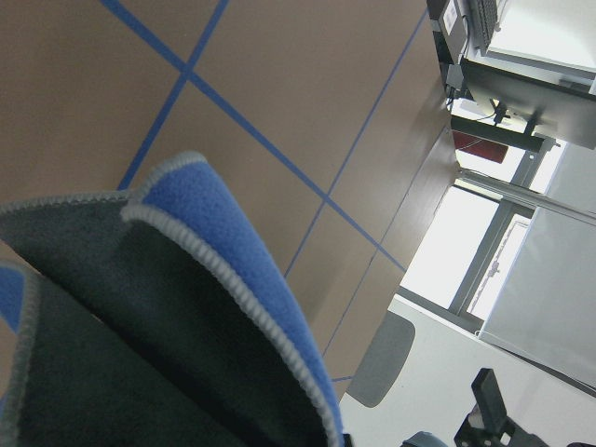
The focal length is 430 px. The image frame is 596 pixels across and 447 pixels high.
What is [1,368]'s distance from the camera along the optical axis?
0.382 meters

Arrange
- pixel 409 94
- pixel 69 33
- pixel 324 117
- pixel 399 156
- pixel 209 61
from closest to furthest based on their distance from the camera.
pixel 69 33 → pixel 209 61 → pixel 324 117 → pixel 409 94 → pixel 399 156

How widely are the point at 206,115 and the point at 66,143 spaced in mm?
151

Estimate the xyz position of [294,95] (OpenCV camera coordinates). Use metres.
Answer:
(-0.005, -0.172, 0.571)

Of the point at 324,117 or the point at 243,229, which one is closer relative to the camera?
the point at 243,229

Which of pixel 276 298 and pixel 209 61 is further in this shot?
pixel 209 61

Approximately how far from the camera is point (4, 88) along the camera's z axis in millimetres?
298

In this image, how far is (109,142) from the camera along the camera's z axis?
14.97 inches

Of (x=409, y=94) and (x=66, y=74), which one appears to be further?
(x=409, y=94)

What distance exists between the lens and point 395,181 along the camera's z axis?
39.99 inches

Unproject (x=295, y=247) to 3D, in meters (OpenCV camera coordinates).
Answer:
(-0.005, 0.037, 0.746)

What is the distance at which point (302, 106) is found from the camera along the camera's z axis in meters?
0.595

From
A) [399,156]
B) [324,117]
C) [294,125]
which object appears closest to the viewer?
[294,125]

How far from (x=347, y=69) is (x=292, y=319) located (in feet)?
1.950

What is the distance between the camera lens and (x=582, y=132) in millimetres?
1071

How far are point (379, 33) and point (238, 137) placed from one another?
328 mm

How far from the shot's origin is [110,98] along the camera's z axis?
14.36 inches

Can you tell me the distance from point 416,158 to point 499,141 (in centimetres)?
26.8

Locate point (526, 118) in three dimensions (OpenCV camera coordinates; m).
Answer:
(0.598, -0.282, 1.134)

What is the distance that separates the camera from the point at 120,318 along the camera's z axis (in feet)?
0.497

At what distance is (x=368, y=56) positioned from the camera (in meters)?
0.686

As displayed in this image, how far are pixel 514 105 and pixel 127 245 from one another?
1.159 metres
